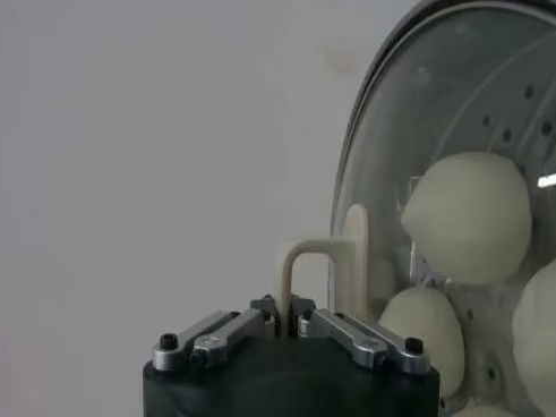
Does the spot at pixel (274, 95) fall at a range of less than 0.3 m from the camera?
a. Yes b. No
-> b
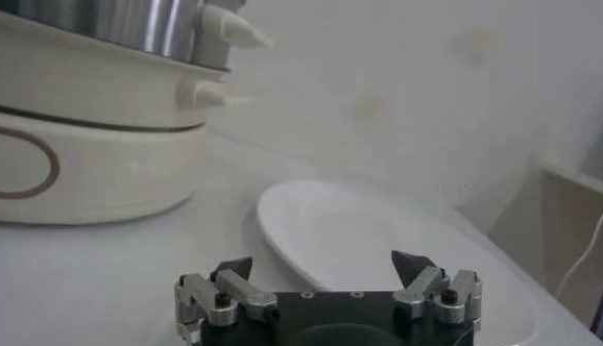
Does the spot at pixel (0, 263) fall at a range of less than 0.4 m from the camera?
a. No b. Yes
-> b
